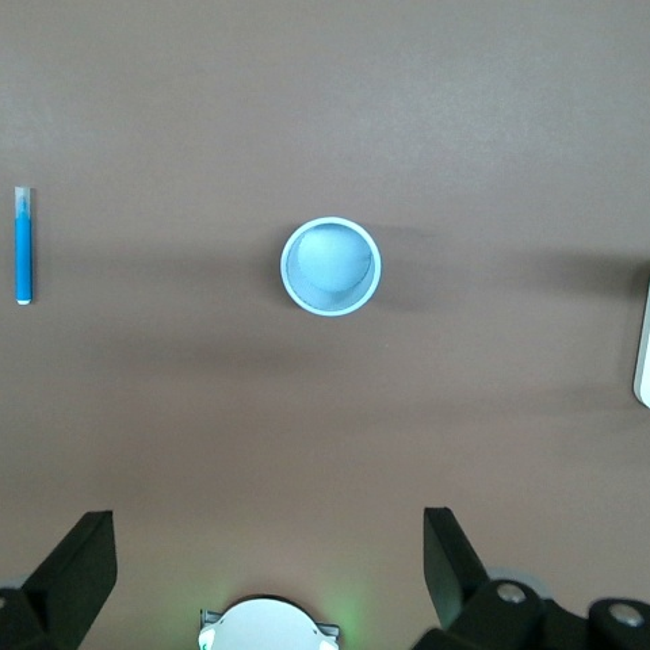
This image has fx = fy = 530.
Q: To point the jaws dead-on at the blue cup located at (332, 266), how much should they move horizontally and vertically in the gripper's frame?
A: 44 mm right, 78 mm up.
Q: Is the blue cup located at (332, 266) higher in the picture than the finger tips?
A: Yes.
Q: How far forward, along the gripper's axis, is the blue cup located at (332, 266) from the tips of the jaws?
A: 405 mm.
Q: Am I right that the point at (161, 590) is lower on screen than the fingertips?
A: Yes.
